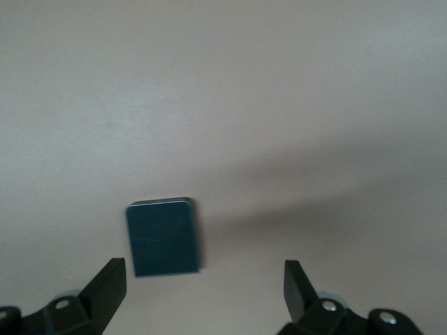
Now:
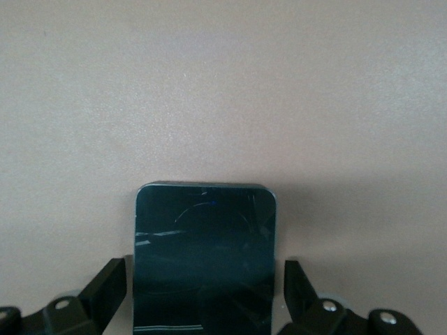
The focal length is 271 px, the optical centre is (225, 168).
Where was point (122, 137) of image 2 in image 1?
[116, 183]
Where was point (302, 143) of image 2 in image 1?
[206, 174]
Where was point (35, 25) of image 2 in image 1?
[61, 132]
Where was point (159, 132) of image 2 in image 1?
[134, 178]
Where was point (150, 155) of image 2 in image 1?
[131, 190]
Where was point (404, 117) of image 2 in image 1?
[258, 153]
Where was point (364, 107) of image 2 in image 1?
[237, 151]
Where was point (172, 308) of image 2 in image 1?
[152, 263]
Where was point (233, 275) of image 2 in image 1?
[179, 244]
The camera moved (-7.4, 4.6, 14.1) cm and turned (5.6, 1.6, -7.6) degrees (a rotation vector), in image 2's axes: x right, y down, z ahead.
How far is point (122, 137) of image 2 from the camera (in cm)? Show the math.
In image 1: (116, 183)
Lens distortion: small
With the camera's turn undone = (116, 183) rotated by (-5.6, -1.6, 7.6) degrees = (103, 195)
Parallax in y = 195 - 137 = 58 px
Pixels from centre = 195 - 168 = 27 px
Depth = (focal length × move down - pixels from centre × move ahead) / parallax = (271 × 4.6 - 27 × 14.1) / 58 = (1246.6 - 380.7) / 58 = 865.9 / 58 = 14.9 cm
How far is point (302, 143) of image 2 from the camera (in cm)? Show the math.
In image 1: (206, 174)
Lens distortion: small
With the camera's turn undone = (206, 174) rotated by (-5.6, -1.6, 7.6) degrees = (196, 198)
Parallax in x = 196 - 302 = -106 px
Pixels from centre = 196 - 225 = -29 px
Depth = (focal length × move right - pixels from centre × move ahead) / parallax = (271 × (-7.4) - (-29) × 14.1) / (-106) = (-2005.4 - (-408.9)) / (-106) = -1596.5 / (-106) = 15.1 cm
